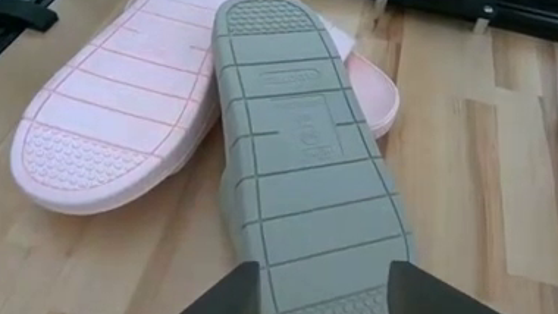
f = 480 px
Where along the depth axis is point <160, 214>, counting from the camera (inches)? Roughly is fine. Answer: Around 13 inches
How far back from the lens is point <150, 178> (inches)? Roughly is fine. Answer: Around 11 inches
What's the camera depth reading for point <96, 77> (inches)? Roughly is fine. Answer: Around 13 inches
